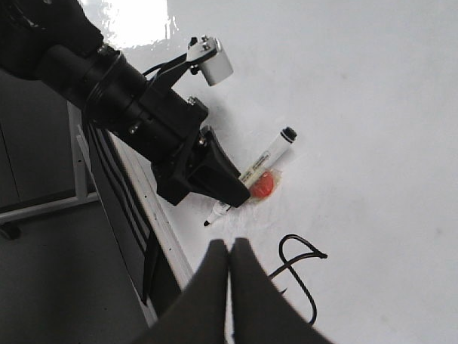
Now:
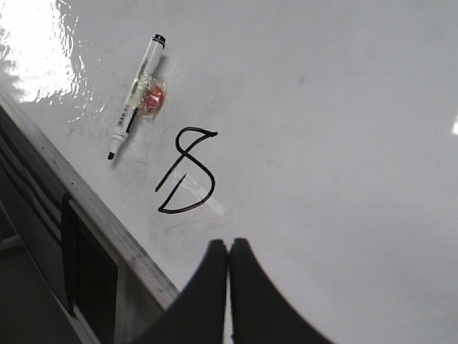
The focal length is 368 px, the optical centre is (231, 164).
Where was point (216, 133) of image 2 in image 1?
[325, 255]
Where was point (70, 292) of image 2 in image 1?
[146, 289]
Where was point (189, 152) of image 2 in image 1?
[292, 265]
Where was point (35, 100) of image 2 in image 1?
hidden
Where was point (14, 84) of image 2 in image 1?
hidden
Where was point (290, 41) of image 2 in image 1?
[434, 177]
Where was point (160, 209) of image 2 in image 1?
hidden
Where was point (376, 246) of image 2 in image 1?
out of view
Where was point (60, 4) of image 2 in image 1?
[176, 32]
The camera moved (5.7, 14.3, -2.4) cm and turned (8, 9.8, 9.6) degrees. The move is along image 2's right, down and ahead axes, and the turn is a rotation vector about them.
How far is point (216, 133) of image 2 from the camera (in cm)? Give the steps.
In image 1: (325, 255)
Lens distortion: small
With the camera's turn undone = (325, 255) rotated by (-8, -9.8, -9.6) degrees = (281, 296)
Shift in y = 296 - 133 = 163 px
Pixels from centre = 296 - 164 = 132 px
Depth = (focal length * move down - pixels from centre * move ahead) / shift = (368 * 14.3 - 132 * (-2.4)) / 163 = (5262.4 - (-316.8)) / 163 = 5579.2 / 163 = 34.2 cm
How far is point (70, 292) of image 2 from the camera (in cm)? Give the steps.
In image 1: (146, 289)
Lens distortion: small
With the camera's turn undone = (146, 289) rotated by (-8, -9.8, -9.6) degrees = (98, 378)
Shift in y = 378 - 292 = 86 px
Pixels from centre = 378 - 164 = 214 px
Depth = (focal length * move down - pixels from centre * move ahead) / shift = (368 * 14.3 - 214 * (-2.4)) / 86 = (5262.4 - (-513.6)) / 86 = 5776 / 86 = 67.2 cm
